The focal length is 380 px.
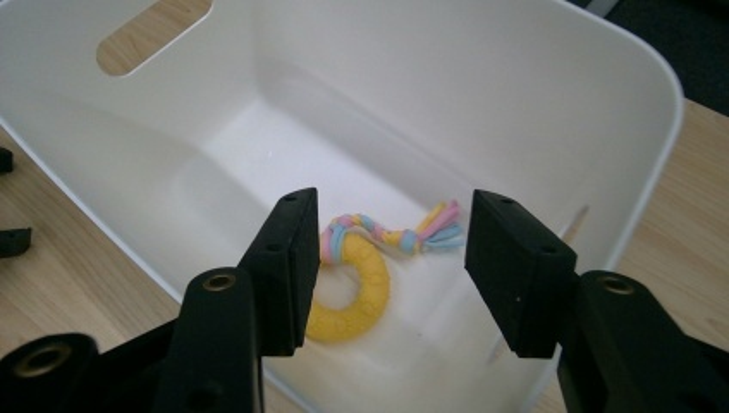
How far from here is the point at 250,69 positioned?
0.971 feet

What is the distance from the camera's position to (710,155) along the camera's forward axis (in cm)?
29.4

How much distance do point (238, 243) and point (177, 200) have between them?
0.06 metres

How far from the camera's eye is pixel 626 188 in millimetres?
143

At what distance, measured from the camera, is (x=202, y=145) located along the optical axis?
0.30m

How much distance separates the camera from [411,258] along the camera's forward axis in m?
0.26

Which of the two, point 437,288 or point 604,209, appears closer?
point 604,209

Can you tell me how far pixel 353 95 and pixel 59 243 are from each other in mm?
249

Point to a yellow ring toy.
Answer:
(361,298)

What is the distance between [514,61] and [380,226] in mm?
130

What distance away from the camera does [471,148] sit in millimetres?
257

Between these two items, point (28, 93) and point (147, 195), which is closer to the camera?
point (28, 93)

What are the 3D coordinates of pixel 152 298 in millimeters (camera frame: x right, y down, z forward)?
(-147, 64, 258)

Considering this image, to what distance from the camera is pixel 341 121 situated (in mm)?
304

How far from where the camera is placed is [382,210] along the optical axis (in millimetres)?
277

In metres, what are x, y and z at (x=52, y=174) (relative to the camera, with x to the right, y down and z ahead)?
(-0.107, -0.011, 0.127)

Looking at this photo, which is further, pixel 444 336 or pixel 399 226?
pixel 399 226

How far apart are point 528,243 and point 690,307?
257mm
